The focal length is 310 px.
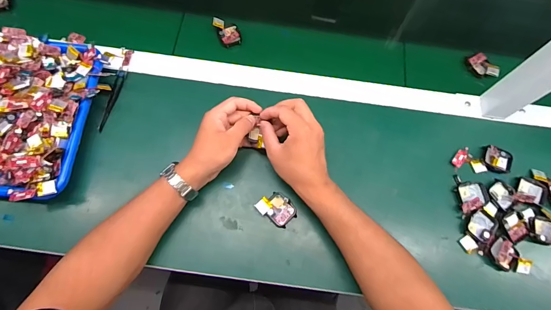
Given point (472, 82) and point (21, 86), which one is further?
point (472, 82)

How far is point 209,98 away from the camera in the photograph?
0.518 metres

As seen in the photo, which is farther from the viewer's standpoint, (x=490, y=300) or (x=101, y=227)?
(x=490, y=300)

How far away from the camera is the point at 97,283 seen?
1.202 ft

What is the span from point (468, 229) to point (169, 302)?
531mm

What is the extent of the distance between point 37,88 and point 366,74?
1.730 feet

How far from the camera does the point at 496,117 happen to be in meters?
0.513

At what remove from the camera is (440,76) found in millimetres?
578

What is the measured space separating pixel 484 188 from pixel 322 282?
282 millimetres

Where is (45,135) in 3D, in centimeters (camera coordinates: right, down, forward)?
(-31.7, -2.6, 43.4)

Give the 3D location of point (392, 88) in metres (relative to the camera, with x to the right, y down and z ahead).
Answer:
(0.206, -0.117, 0.556)

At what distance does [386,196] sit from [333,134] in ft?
0.413

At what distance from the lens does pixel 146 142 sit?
0.488 meters

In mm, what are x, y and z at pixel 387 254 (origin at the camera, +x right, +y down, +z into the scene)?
(135, 120, 380)

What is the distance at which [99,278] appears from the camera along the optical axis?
36.6cm

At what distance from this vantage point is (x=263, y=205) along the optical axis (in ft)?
1.469

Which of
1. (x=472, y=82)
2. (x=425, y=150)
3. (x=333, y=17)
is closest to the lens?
(x=425, y=150)

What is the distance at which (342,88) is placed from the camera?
587 mm

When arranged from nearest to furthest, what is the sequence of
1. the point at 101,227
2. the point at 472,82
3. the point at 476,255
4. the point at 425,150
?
the point at 101,227 → the point at 476,255 → the point at 425,150 → the point at 472,82

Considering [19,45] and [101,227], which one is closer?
[101,227]

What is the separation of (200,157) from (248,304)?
1.094 feet

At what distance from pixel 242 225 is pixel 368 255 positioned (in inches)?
6.93

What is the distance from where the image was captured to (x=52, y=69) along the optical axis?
472mm
